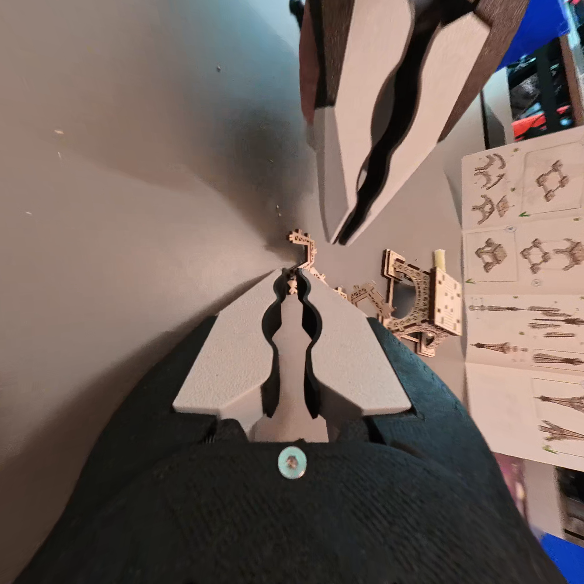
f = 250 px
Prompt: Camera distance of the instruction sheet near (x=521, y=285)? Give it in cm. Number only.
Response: 27.8

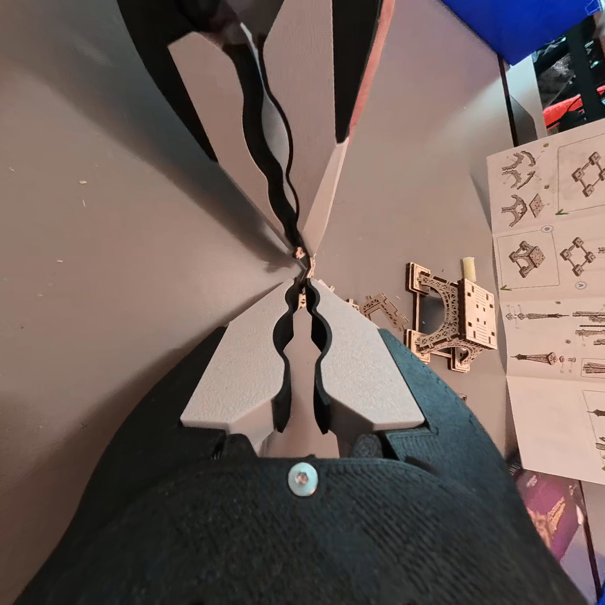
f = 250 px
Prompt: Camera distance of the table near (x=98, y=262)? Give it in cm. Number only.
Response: 11.3

